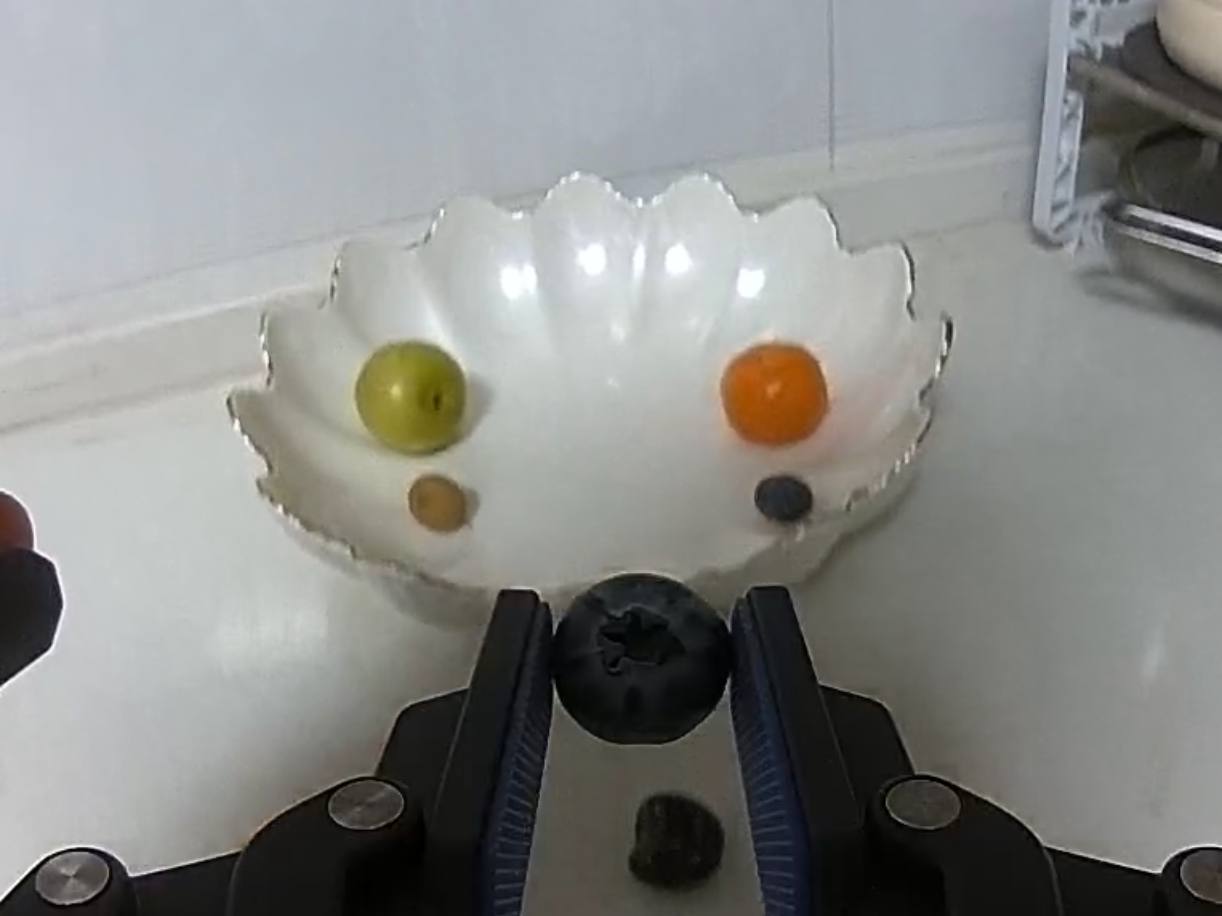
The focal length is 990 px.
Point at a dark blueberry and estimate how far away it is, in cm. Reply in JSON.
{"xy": [639, 641], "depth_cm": 11.4}
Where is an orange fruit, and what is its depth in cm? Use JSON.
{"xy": [772, 388], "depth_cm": 39.8}
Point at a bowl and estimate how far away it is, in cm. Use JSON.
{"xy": [594, 316], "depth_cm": 49.3}
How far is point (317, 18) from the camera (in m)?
0.439
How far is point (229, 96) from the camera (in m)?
0.446
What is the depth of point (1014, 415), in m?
0.429
